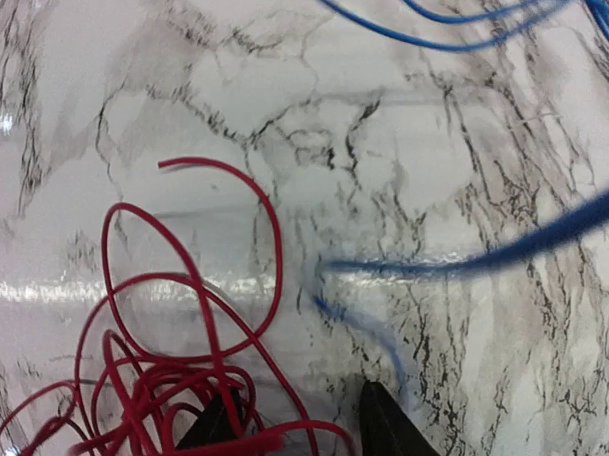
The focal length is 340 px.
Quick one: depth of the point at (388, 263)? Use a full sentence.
The point at (388, 263) lies at roughly 10.0 cm from the camera.
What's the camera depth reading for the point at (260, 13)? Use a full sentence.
The point at (260, 13) is at a depth of 11.1 cm.
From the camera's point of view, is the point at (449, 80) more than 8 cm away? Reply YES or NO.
YES
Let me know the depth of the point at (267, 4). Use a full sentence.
The distance from the camera to the point at (267, 4) is 11.2 cm.
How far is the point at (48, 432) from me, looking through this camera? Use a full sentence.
Seen from the camera, the point at (48, 432) lies at a depth of 9.4 cm.
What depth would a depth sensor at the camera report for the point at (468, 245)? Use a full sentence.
The distance from the camera to the point at (468, 245) comes out to 10.0 cm.
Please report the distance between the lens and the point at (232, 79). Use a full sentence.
The camera is separated from the point at (232, 79) by 10.8 cm.
